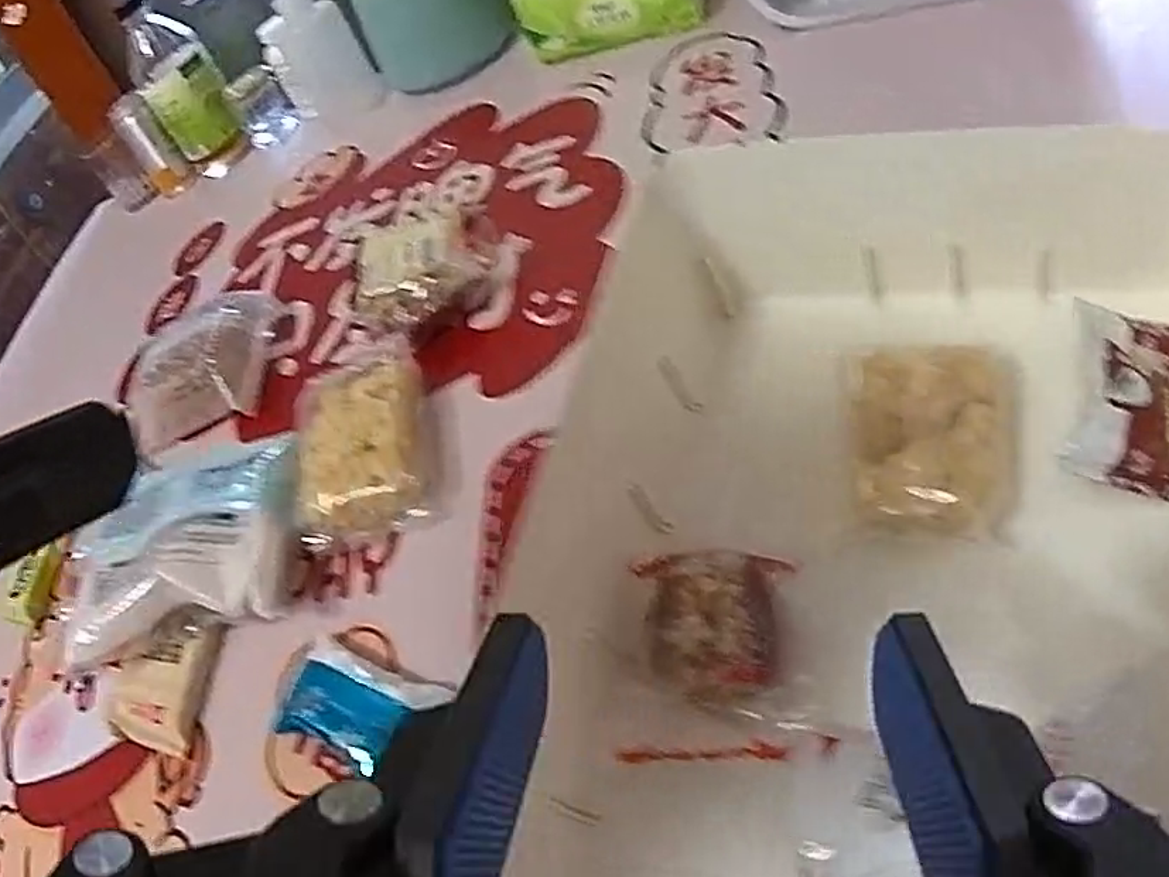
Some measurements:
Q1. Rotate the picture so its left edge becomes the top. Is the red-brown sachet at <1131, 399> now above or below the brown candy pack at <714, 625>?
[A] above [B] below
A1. [B] below

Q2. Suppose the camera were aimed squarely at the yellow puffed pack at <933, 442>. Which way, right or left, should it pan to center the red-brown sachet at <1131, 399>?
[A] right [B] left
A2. [A] right

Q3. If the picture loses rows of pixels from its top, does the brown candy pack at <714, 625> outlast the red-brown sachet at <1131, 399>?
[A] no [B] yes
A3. [B] yes

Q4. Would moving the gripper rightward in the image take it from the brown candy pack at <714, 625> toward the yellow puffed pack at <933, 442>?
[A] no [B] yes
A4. [B] yes

